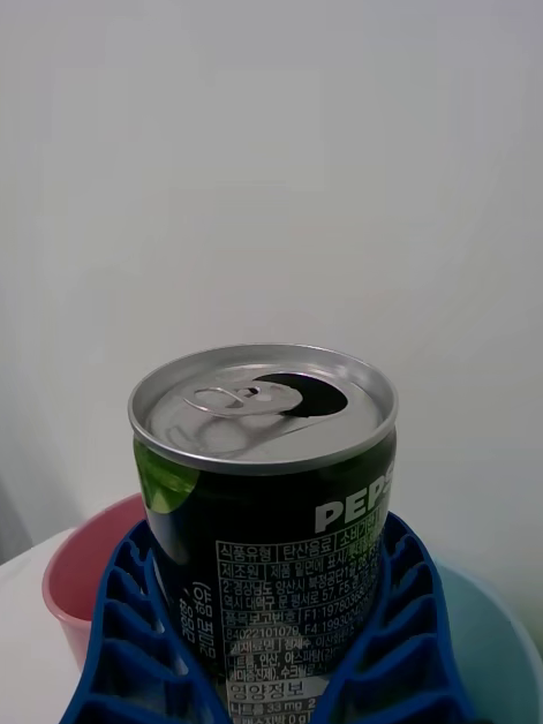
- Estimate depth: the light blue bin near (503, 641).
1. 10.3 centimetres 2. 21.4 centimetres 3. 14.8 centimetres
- 2
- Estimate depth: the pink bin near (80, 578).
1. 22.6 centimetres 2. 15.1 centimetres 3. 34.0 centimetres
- 3
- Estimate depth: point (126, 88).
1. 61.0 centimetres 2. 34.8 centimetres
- 2
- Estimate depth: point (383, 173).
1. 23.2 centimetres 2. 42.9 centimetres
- 1
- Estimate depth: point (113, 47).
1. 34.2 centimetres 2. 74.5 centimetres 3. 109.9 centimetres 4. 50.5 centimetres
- 1
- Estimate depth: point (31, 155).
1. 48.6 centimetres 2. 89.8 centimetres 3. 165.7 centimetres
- 1
